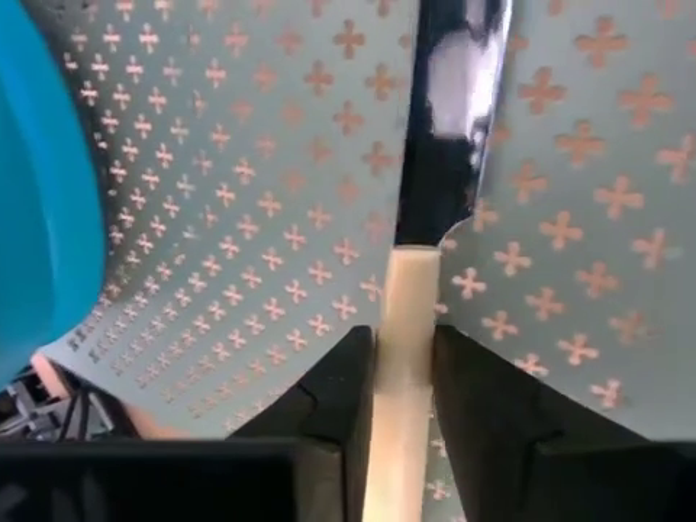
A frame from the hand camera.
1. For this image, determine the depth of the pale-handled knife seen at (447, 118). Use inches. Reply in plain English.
From the viewpoint of this photo, the pale-handled knife seen at (447, 118) is 3.4in away.
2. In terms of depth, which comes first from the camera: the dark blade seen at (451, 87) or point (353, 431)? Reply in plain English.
Of the dark blade seen at (451, 87) and point (353, 431), the lower depth value goes to point (353, 431).
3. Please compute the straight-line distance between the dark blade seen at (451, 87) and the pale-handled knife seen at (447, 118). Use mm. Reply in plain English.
The real-world distance between the dark blade seen at (451, 87) and the pale-handled knife seen at (447, 118) is approximately 5mm.
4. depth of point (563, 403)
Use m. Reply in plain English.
From where the picture was taken, point (563, 403) is about 0.066m away.
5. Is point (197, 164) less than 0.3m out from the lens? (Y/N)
Y
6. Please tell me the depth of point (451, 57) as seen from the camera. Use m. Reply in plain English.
The camera sees point (451, 57) at a depth of 0.083m.
